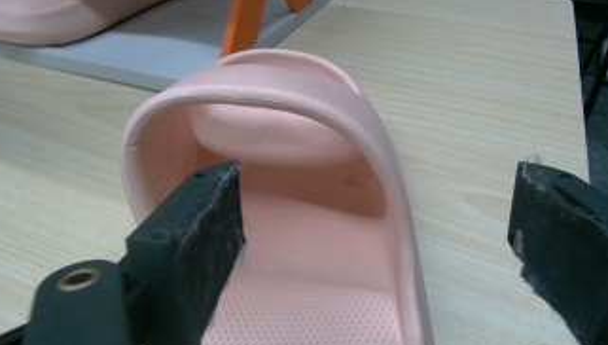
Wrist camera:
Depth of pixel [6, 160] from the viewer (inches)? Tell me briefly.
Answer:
In camera coordinates, pixel [6, 160] has a depth of 9.4 inches.
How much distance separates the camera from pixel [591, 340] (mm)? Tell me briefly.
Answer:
Along the camera's viewing axis, pixel [591, 340] is 66 millimeters out.
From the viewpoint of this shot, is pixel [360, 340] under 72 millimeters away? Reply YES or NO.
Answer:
NO
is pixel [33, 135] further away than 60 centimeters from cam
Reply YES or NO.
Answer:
NO
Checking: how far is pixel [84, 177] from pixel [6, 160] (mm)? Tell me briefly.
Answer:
A string stretched from pixel [84, 177] to pixel [6, 160] would measure 51 millimeters.
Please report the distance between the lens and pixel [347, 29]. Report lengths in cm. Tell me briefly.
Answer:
In camera coordinates, pixel [347, 29] has a depth of 35.5 centimeters.
